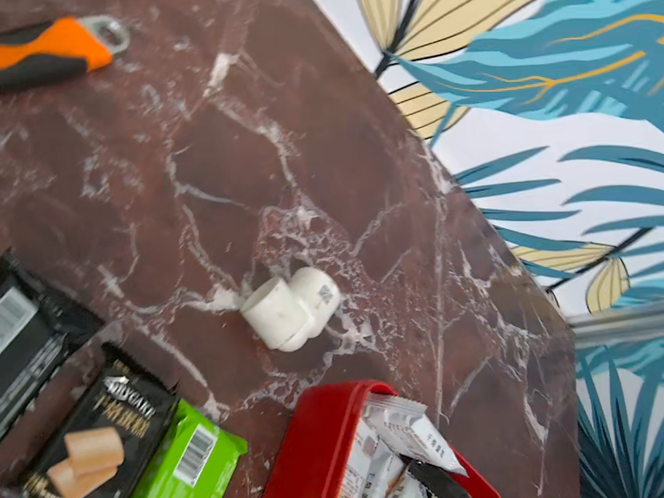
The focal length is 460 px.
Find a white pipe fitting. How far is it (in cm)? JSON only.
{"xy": [291, 308], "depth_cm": 29.2}
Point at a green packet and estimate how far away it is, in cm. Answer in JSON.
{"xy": [186, 479], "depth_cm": 24.2}
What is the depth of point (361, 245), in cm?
41.1
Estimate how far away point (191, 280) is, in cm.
28.8
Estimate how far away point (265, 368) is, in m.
0.309
